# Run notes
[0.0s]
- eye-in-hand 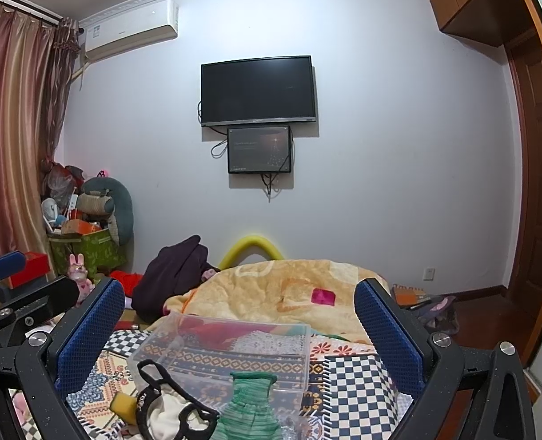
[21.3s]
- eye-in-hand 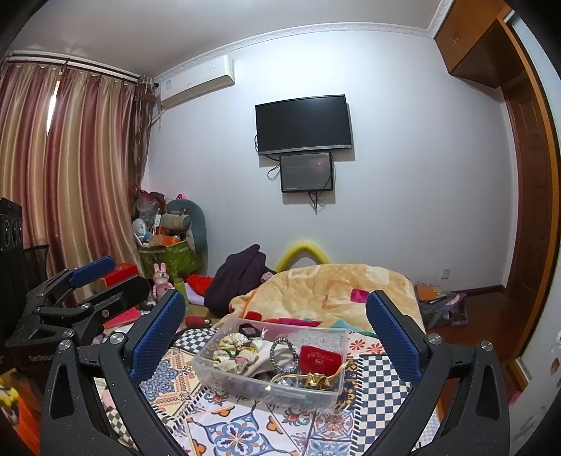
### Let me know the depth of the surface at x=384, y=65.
122.0 centimeters

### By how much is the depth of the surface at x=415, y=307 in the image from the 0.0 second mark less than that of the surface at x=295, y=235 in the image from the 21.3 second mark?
36.7 centimeters

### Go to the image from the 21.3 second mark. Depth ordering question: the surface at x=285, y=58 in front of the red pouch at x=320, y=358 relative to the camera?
no

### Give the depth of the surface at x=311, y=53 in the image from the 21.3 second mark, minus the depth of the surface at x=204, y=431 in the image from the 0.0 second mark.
113.7 centimeters

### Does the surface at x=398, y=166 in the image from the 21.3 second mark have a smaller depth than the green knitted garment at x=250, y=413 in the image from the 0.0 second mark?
no

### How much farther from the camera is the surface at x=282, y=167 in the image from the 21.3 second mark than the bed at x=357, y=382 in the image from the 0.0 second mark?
121.5 centimeters

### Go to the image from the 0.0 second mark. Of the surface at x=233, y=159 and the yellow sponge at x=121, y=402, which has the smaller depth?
the yellow sponge at x=121, y=402

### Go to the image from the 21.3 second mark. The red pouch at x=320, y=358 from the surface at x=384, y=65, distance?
201.7 centimeters

